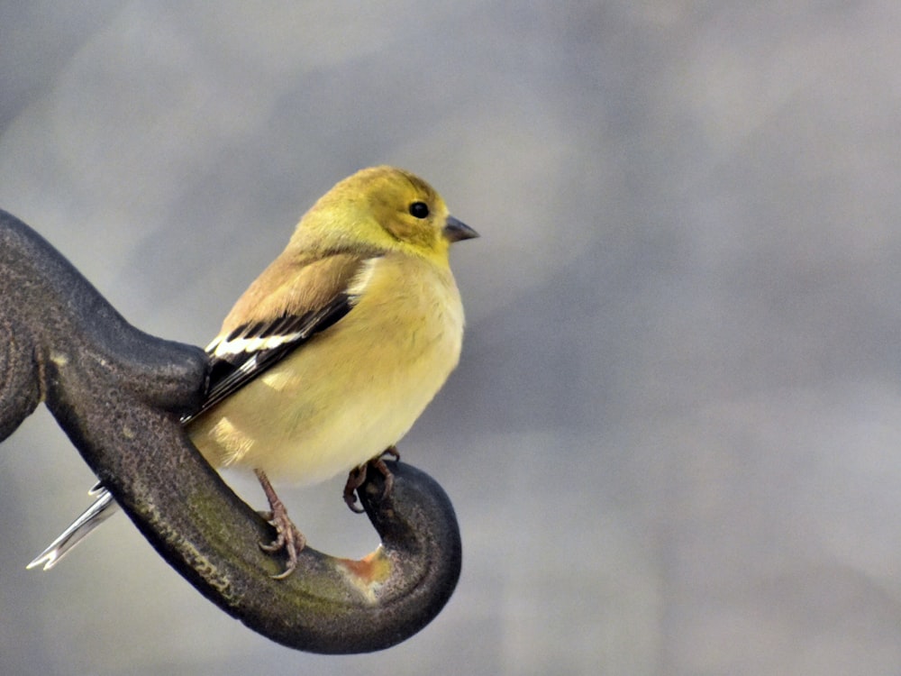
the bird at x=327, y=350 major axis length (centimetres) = 11.3
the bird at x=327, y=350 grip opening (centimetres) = 4.4
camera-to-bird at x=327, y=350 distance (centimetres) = 38.7
